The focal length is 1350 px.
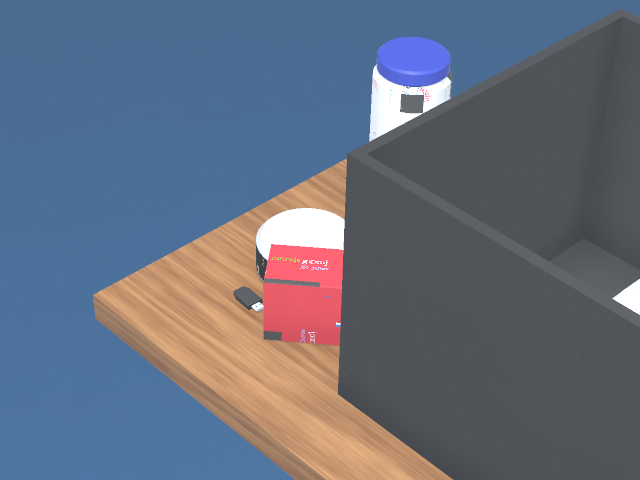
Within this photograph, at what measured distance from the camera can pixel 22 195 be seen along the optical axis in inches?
104.69

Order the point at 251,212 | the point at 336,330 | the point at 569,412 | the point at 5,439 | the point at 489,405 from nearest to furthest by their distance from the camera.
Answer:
1. the point at 569,412
2. the point at 489,405
3. the point at 336,330
4. the point at 251,212
5. the point at 5,439

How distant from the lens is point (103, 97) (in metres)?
2.951

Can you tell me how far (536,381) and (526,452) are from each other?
2.48 inches

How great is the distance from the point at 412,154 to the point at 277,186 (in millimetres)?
1779

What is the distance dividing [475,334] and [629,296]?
0.191m

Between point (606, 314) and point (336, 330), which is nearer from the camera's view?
point (606, 314)

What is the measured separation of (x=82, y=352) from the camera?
2.305 metres

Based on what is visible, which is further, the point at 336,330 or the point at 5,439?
the point at 5,439

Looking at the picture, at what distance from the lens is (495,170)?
1017 mm

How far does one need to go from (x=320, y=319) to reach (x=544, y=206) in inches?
8.21

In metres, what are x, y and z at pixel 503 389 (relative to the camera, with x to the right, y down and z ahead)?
(0.118, 0.097, 0.872)

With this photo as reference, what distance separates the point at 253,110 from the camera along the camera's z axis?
2.921 meters

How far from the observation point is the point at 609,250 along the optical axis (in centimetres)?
116.2

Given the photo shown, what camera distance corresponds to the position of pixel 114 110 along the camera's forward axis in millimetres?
2910

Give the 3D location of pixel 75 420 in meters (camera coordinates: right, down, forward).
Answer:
(-0.394, 0.291, 2.178)

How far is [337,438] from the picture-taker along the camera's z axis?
98.7cm
